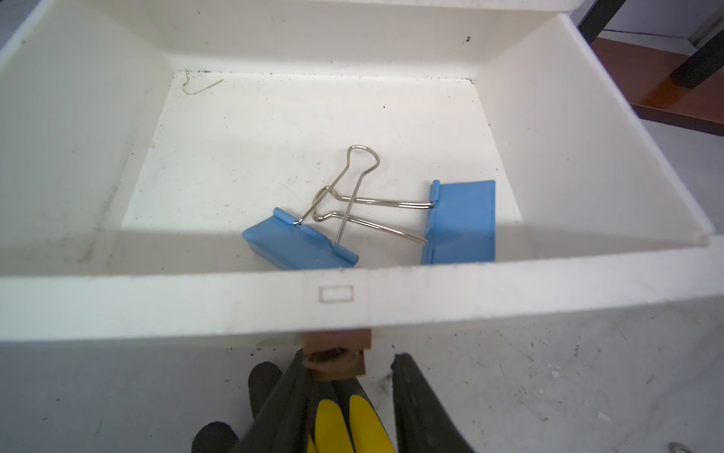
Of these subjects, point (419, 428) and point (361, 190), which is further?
point (361, 190)

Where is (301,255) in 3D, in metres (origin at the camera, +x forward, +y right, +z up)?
(0.121, -0.026, -0.014)

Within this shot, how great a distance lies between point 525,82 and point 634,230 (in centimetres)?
9.6

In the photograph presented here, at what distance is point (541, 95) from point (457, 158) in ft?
0.171

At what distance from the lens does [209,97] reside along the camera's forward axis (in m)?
0.178

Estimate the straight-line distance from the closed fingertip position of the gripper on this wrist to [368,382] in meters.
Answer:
0.103

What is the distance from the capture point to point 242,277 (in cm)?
6.3

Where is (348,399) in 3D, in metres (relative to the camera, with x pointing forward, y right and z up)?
(0.158, -0.005, -0.103)

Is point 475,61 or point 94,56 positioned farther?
point 475,61

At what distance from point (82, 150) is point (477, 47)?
0.231m

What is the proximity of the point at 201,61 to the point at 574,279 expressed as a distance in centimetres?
23.7

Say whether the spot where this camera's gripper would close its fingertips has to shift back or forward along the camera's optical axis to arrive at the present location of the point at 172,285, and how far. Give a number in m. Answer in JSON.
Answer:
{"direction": "back", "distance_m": 0.034}

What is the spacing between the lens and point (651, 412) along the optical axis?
185mm

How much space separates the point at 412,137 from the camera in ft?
0.570

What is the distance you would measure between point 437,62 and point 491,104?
4.8cm

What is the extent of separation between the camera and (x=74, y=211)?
0.373ft

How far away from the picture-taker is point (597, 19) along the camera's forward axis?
1.050 ft

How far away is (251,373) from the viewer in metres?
0.169

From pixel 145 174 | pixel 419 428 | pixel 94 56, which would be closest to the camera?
pixel 419 428

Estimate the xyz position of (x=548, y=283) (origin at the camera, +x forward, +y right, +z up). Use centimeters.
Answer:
(6.7, 5.1, -1.5)

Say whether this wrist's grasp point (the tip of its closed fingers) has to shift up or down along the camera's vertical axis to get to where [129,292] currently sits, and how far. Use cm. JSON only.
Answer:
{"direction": "up", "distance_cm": 3.5}

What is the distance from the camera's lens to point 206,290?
0.200 ft

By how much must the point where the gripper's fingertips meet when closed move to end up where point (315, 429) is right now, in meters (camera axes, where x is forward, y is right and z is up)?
(0.053, -0.024, -0.062)

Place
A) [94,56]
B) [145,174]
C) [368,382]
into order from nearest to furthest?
[94,56] → [145,174] → [368,382]

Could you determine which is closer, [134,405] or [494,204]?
[494,204]

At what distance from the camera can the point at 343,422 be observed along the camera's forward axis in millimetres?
150

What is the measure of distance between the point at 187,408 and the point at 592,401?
286 mm
